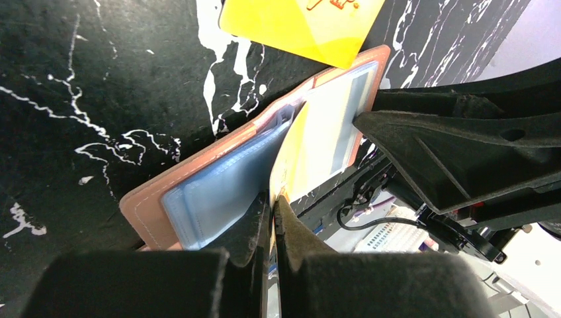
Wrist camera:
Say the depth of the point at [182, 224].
Approximately 0.120 m.
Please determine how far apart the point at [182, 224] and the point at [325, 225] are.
About 0.262 m.
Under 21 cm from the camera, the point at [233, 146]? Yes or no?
Yes.
